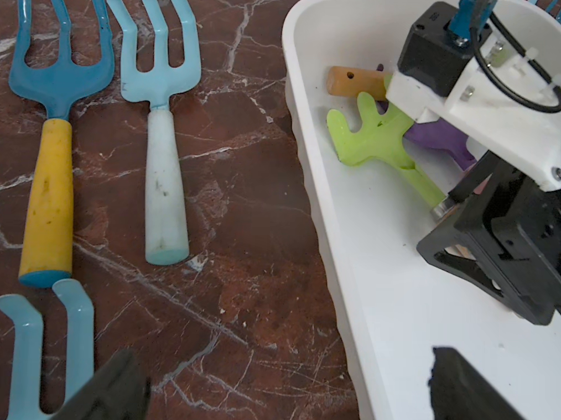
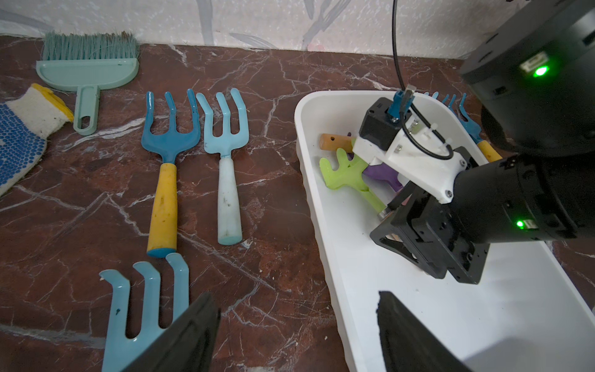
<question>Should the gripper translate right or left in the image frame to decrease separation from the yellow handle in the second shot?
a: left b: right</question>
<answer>a</answer>
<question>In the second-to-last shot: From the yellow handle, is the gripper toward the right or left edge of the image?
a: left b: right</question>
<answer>b</answer>
